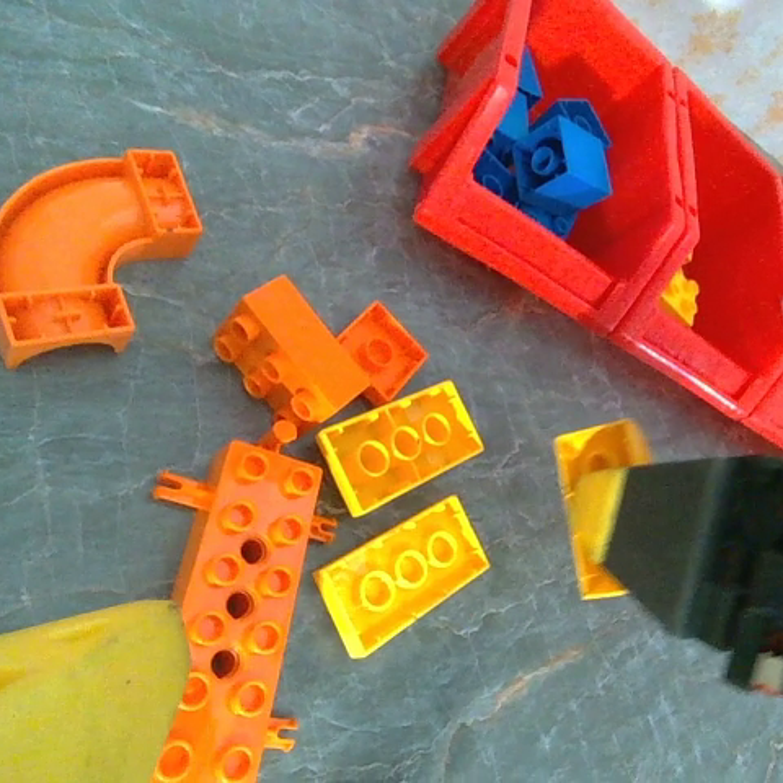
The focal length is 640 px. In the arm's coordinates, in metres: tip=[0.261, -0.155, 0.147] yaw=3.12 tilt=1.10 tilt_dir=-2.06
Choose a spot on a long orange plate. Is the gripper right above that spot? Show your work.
Long orange plate: at (237, 606)
Spot straight below the gripper: (215, 671)
Error right in the picture ≈ 0.006 m
Error up in the picture ≈ 0.018 m
Picture right, in the arm's axes = (cos(yaw), sin(yaw)) = (cos(3.12), sin(3.12)) = (-1.000, 0.022)
Picture up, in the arm's axes = (-sin(yaw), cos(yaw)) = (-0.022, -1.000)
Move = error right × picture right + error up × picture up = 0.006 × (-1.000, 0.022) + 0.018 × (-0.022, -1.000) = (-0.006, -0.018) m
Goal = tip + move = (0.261, -0.155) + (-0.006, -0.018) = (0.255, -0.173) m
Distance to move = √((-0.006)² + (-0.018)²) = 0.019 m
Lined up (within 0.02 m)? 0.019 < 0.02, so yes
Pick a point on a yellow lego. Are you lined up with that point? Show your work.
Yellow lego: at (586, 452)
Spot straight below the gripper: (215, 671)
Error right in the picture ≈ 0.113 m
Error up in the picture ≈ 0.080 m
Picture right, in the arm's axes = (cos(yaw), sin(yaw)) = (cos(3.12), sin(3.12)) = (-1.000, 0.022)
Picture up, in the arm's axes = (-sin(yaw), cos(yaw)) = (-0.022, -1.000)
Move = error right × picture right + error up × picture up = 0.113 × (-1.000, 0.022) + 0.080 × (-0.022, -1.000) = (-0.115, -0.078) m
Goal = tip + move = (0.261, -0.155) + (-0.115, -0.078) = (0.146, -0.233) m
Distance to move = √((-0.115)² + (-0.078)²) = 0.139 m
Lined up (within 0.02 m)? 0.139 ≥ 0.02, so no
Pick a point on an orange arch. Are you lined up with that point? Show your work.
Orange arch: at (72, 245)
Spot straight below the gripper: (215, 671)
Error right in the picture ≈ -0.064 m
Error up in the picture ≈ 0.119 m
Picture right, in the arm's axes = (cos(yaw), sin(yaw)) = (cos(3.12), sin(3.12)) = (-1.000, 0.022)
Picture up, in the arm's axes = (-sin(yaw), cos(yaw)) = (-0.022, -1.000)
Move = error right × picture right + error up × picture up = -0.064 × (-1.000, 0.022) + 0.119 × (-0.022, -1.000) = (0.061, -0.120) m
Goal = tip + move = (0.261, -0.155) + (0.061, -0.120) = (0.322, -0.275) m
Distance to move = √(0.061² + (-0.120)²) = 0.135 m
Lined up (within 0.02 m)? 0.135 ≥ 0.02, so no
